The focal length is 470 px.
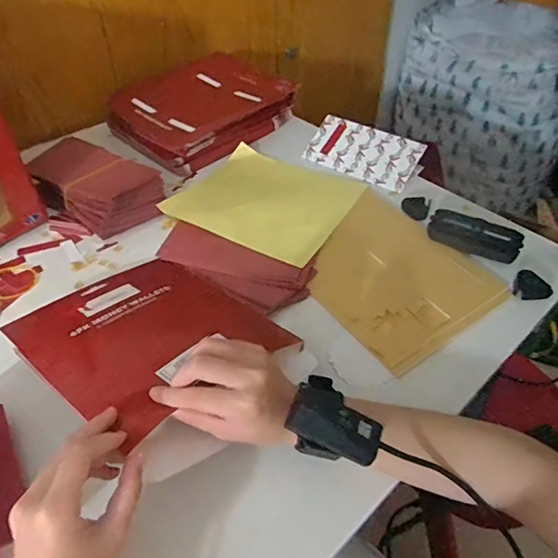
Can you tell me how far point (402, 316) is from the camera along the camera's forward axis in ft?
1.707

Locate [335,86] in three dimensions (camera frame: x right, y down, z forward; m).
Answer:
(0.185, -0.638, 1.557)

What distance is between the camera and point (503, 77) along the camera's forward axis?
124.8cm

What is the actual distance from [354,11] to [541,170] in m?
0.730

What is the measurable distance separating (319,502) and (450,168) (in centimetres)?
131.2

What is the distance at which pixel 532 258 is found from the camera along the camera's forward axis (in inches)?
22.39

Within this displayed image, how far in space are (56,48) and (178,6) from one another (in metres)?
0.246

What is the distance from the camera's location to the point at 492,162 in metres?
1.424

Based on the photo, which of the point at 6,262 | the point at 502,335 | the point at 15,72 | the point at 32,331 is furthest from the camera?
the point at 15,72

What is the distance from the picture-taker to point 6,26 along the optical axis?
687 mm

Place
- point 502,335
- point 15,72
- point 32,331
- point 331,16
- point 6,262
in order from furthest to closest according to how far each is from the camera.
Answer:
point 331,16 > point 15,72 > point 6,262 > point 502,335 > point 32,331

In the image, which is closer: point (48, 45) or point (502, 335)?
point (502, 335)

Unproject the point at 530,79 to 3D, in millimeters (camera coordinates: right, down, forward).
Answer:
(652, -517, 1217)

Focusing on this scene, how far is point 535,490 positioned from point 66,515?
12.96 inches

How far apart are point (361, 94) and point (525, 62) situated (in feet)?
1.660

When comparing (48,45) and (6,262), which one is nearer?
(6,262)

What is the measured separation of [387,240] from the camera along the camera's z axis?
0.607 metres

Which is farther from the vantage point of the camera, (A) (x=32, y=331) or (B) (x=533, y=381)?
(B) (x=533, y=381)

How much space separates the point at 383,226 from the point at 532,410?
385 millimetres

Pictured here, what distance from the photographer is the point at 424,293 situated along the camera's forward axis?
54.6cm

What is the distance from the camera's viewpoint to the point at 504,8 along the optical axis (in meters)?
1.234

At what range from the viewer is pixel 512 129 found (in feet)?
4.366

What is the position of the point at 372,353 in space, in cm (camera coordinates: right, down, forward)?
(9.7, 7.6, 48.5)
